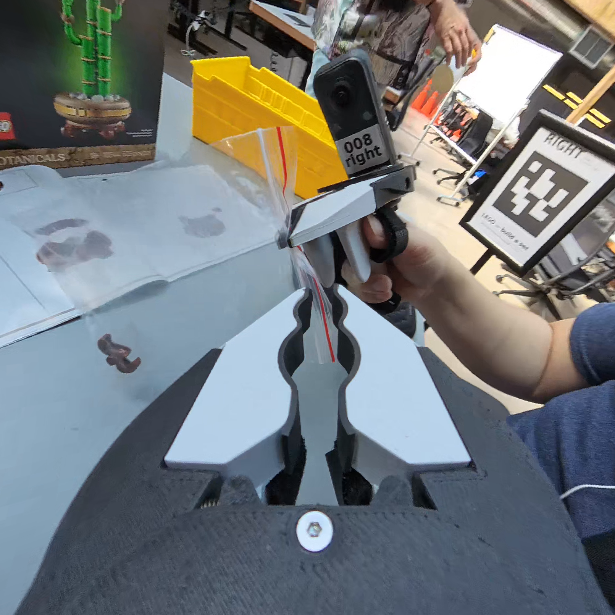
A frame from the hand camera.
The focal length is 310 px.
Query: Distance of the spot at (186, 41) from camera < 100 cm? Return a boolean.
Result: false
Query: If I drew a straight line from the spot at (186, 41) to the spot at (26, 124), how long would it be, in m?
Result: 4.005 m
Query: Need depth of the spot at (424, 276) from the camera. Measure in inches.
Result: 10.1 in
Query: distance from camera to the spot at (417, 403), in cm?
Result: 7.5 cm
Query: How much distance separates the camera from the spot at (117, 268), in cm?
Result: 30.1 cm
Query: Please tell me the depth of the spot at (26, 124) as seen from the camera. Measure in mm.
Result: 315 mm
